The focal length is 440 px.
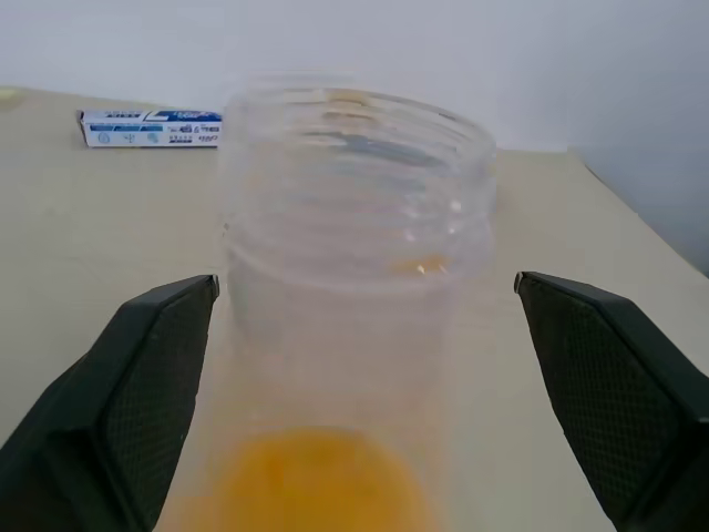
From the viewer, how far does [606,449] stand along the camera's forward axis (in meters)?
0.070

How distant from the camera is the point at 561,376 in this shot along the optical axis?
8.4cm

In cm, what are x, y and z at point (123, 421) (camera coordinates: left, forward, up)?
(3.1, 6.0, -2.2)

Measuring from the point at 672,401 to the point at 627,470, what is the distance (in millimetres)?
15

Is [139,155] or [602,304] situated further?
[139,155]

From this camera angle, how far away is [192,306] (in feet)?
0.287

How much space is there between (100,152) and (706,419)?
0.565 meters

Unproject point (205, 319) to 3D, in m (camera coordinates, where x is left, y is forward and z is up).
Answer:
(0.031, 0.096, -0.012)

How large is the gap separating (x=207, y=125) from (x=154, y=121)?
0.196 feet

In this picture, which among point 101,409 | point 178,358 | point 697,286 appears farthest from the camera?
point 697,286

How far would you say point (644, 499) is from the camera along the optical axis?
0.205 feet

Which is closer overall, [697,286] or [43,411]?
[43,411]

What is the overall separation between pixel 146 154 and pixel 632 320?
531 mm

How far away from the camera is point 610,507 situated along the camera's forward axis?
0.225 ft

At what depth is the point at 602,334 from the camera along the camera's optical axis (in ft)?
0.232

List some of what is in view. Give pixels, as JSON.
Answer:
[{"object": "clear cup", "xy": [356, 277]}]

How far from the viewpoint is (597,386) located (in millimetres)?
72

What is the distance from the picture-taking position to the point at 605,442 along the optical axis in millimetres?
70
